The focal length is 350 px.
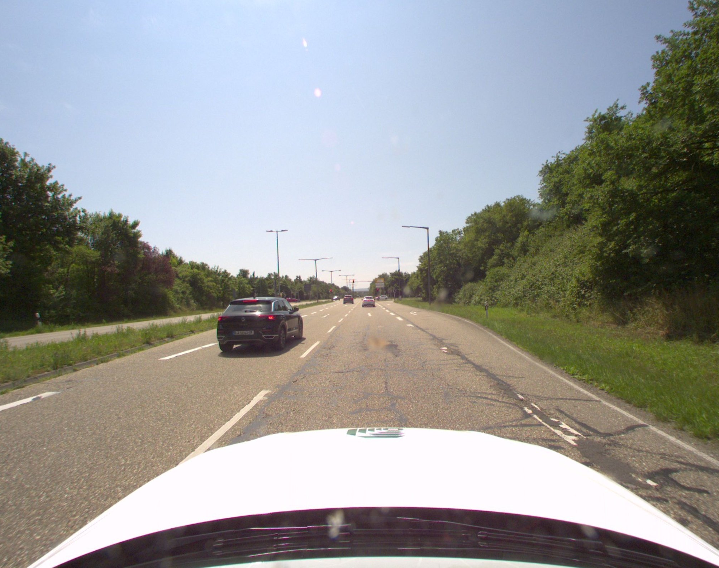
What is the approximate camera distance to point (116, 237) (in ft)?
117

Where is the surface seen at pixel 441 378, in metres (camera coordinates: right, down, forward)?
(1.47, 1.68, 6.11)

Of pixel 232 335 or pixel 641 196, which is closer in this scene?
pixel 232 335

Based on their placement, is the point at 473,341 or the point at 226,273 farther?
the point at 226,273

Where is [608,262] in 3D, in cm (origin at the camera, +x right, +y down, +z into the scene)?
(1060, -87, 1450)

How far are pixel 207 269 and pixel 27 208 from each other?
1351 inches

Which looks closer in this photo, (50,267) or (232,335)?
(232,335)

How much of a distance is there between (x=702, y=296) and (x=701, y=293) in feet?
0.67

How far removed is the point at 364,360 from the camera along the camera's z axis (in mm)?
8138

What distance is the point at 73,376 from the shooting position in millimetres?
7200

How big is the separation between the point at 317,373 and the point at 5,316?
28.7m

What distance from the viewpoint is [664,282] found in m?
12.5

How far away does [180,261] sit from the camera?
62.9 meters

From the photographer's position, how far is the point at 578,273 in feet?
58.6

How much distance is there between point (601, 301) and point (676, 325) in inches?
193

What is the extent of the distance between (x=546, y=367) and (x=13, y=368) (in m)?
10.5

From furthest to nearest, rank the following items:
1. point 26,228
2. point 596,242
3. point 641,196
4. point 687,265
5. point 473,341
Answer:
point 26,228
point 596,242
point 687,265
point 641,196
point 473,341

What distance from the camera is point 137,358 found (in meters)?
9.10

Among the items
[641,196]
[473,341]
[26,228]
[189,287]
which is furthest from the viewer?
[189,287]

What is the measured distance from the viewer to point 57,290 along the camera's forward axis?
88.9ft

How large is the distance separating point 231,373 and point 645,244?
528 inches

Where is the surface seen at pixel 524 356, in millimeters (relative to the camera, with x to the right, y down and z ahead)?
(3853, 1673, 7892)

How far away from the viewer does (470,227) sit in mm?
49246
